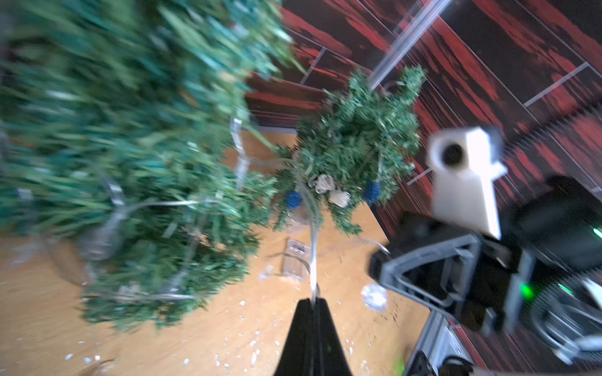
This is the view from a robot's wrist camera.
How far away does the spot at pixel x=203, y=315 sit from the point where this was shot in inches? No need to be exact.

13

Has the spot at pixel x=356, y=15 got more than 8.1 inches of space between it and the camera? True or false?

true

Find the distance between the spot at pixel x=462, y=189 and the camera. Use inches. No need to be exact.

7

